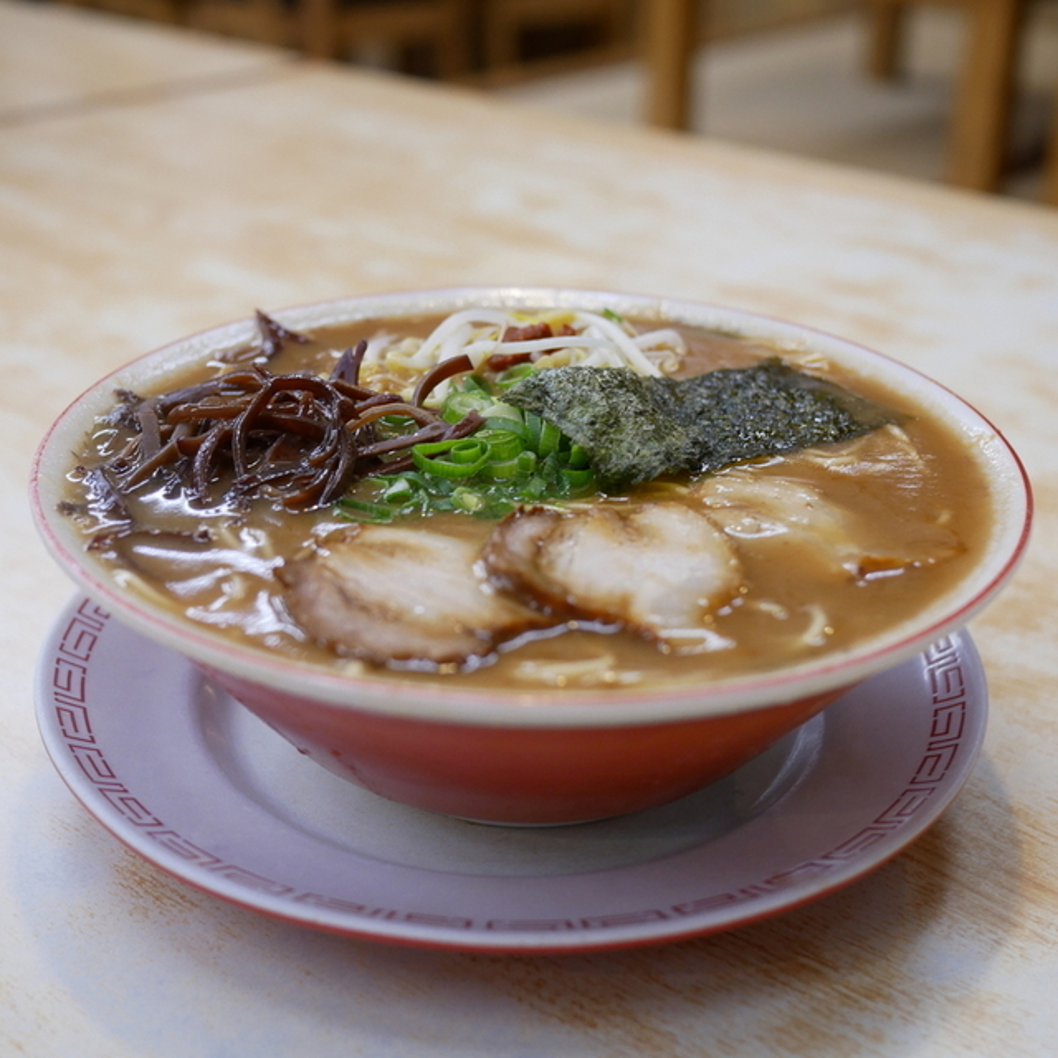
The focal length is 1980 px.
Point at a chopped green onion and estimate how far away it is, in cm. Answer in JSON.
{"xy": [457, 460], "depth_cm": 46.9}
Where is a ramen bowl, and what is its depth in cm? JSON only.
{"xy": [536, 726], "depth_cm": 37.0}
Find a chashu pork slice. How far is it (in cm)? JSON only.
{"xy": [400, 595], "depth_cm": 41.2}
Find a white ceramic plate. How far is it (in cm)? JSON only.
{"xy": [480, 870], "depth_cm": 42.3}
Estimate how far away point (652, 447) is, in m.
0.470
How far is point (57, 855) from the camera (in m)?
0.443
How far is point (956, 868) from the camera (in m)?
0.439
